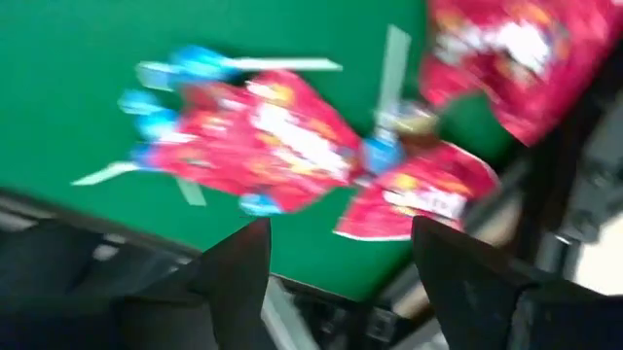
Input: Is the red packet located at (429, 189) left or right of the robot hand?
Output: right
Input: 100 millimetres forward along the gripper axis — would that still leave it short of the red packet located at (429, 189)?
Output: no
